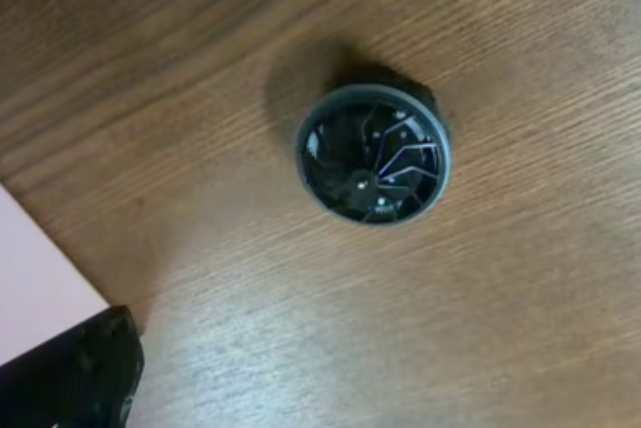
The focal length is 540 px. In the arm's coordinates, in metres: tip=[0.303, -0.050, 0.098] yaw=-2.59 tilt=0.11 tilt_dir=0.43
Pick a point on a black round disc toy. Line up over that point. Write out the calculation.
Black round disc toy: at (373, 139)
Spot straight below the gripper: (431, 138)
Error right in the image ~ -0.019 m
Error up in the image ~ 0.000 m
Image right, in the arm's axes = (cos(yaw), sin(yaw)) = (cos(-2.59), sin(-2.59)) = (-0.852, -0.524)
Image up, in the arm's axes = (-sin(yaw), cos(yaw)) = (0.524, -0.852)
Move = error right * image right + error up * image up = -0.019 * (-0.852, -0.524) + 0.000 * (0.524, -0.852) = (0.016, 0.010) m
Goal = tip + move = (0.303, -0.050) + (0.016, 0.010) = (0.319, -0.040) m
Distance to move = sqrt(0.016**2 + 0.010**2) = 0.019 m
Lined up before moving (within 0.02 m)? 0.019 < 0.02, so yes
